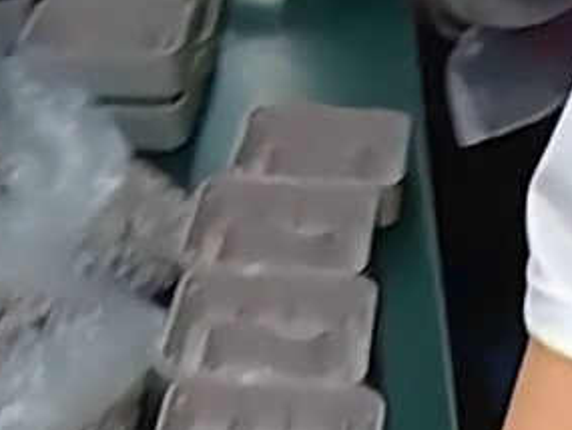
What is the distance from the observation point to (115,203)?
0.74 m

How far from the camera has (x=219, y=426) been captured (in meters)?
0.66

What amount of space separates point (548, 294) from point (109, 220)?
1.396 ft

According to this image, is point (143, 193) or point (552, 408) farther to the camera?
point (143, 193)

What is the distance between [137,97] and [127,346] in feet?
0.96

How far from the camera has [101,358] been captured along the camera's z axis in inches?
24.49

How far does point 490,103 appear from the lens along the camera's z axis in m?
1.21

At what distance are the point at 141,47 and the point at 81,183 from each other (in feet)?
0.66

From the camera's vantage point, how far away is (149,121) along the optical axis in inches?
34.56

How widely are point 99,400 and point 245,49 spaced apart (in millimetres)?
502

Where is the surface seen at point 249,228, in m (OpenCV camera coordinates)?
(-0.025, 0.009, 0.784)

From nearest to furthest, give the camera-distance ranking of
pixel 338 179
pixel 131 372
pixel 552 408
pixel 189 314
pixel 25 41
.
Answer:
pixel 552 408 < pixel 131 372 < pixel 189 314 < pixel 338 179 < pixel 25 41

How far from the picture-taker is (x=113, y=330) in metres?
0.65

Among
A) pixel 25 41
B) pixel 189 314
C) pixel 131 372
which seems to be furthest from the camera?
pixel 25 41

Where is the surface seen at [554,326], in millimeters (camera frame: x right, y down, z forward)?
(86, 36, 356)

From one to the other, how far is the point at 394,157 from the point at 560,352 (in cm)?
48.4

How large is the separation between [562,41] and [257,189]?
54.3 centimetres

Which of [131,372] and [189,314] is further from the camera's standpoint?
[189,314]

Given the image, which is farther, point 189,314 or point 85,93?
point 85,93

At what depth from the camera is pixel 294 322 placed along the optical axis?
0.73 m

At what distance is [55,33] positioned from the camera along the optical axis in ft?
2.93

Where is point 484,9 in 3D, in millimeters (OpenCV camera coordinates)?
(182, -187, 1045)

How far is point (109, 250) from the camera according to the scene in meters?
0.73
